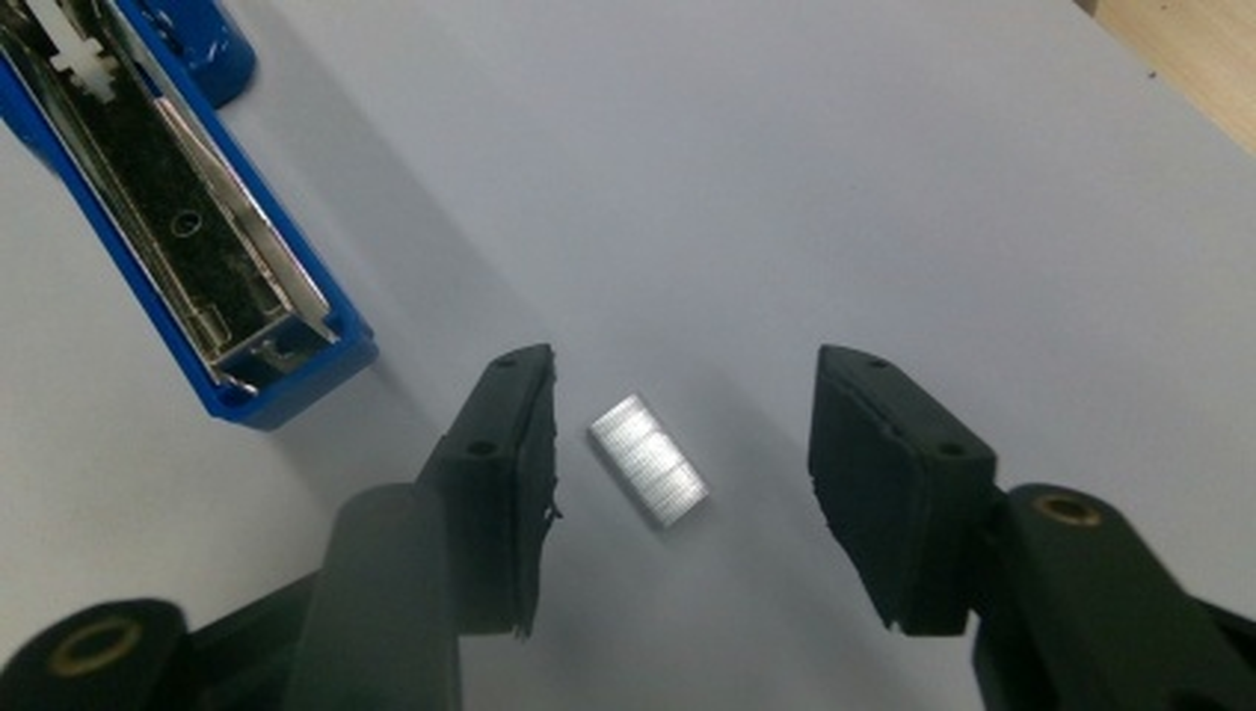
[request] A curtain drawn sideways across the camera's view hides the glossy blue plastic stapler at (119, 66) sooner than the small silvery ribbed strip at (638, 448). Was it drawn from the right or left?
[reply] left
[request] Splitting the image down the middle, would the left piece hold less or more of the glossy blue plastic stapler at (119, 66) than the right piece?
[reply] more
